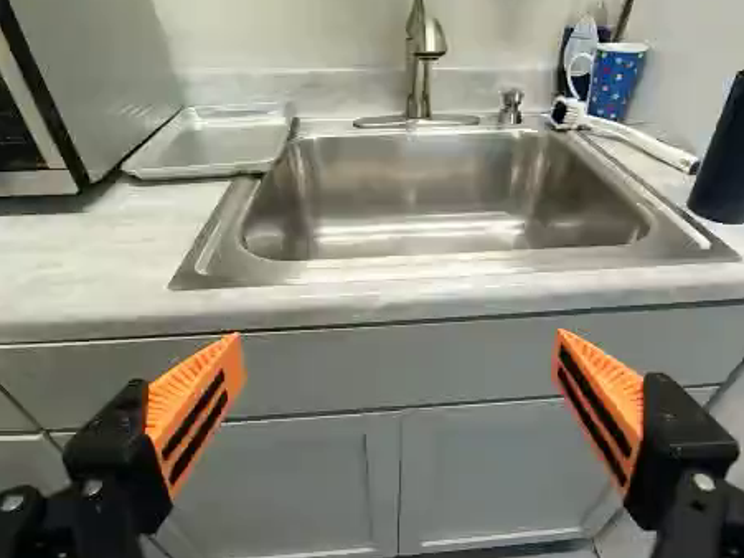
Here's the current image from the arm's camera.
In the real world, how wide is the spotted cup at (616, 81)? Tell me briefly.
About 0.081 m.

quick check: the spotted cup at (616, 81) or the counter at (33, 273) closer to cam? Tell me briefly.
Should be the counter.

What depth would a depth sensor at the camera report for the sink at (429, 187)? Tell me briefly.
Depth: 0.816 m.

